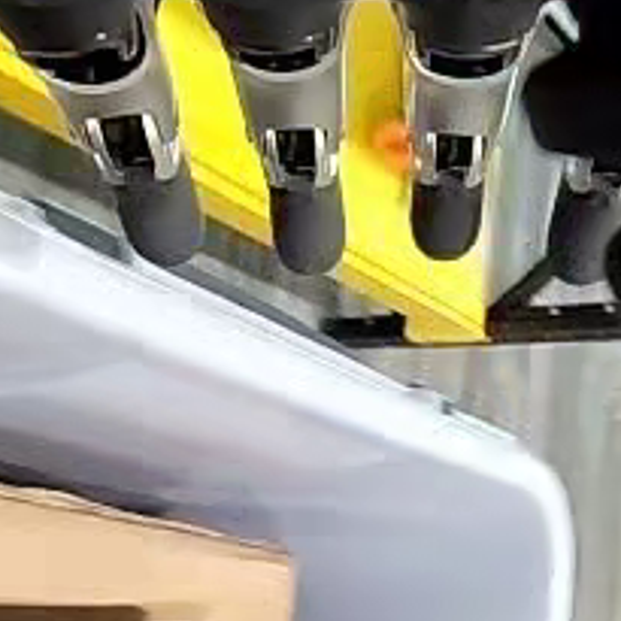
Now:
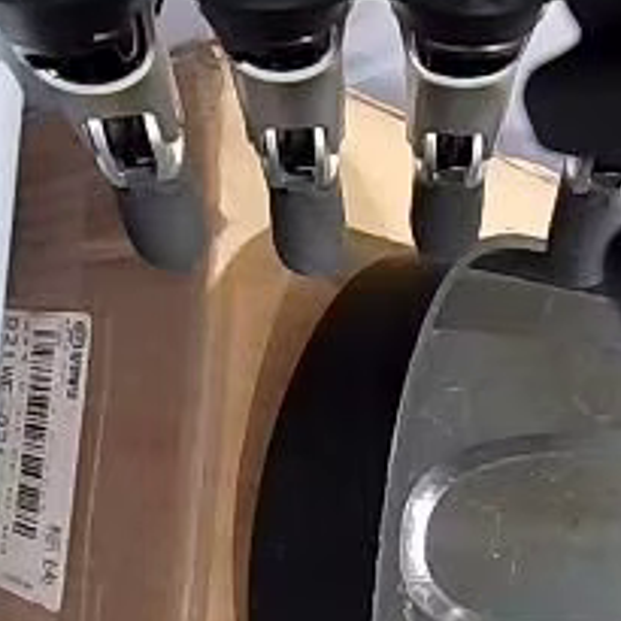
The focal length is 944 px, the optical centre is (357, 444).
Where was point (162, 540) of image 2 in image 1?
out of view
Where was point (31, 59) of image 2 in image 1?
on the gripper
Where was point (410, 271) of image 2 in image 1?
out of view
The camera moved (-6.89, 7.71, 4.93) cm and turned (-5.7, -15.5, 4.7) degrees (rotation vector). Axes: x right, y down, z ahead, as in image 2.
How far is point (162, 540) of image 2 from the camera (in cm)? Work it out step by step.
Match in image 1: out of view, so can't triangulate
Depth ≈ 21.5 cm
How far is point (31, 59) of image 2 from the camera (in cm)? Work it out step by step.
Match in image 1: it moves with the camera, so can't triangulate
Depth ≈ 11.3 cm
